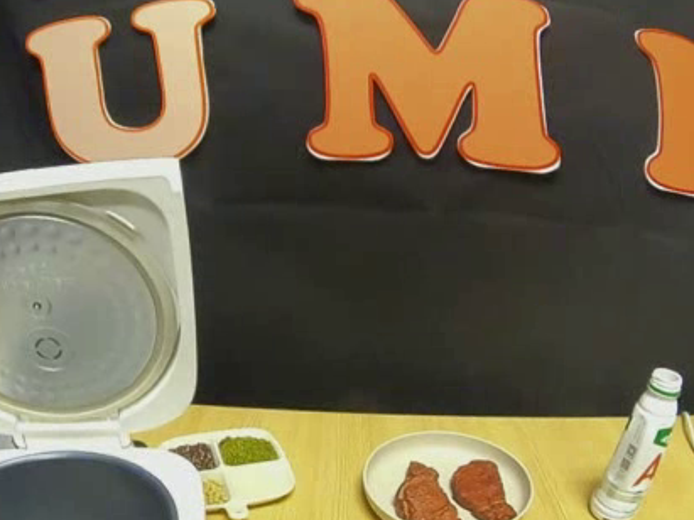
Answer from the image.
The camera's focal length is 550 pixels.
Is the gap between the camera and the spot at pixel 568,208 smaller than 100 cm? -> Yes
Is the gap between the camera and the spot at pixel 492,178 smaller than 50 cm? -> No
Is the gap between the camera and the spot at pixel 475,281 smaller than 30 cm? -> No
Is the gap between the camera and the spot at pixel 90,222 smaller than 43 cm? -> Yes
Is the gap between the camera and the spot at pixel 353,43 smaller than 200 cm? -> Yes
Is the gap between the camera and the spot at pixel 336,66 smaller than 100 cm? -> Yes
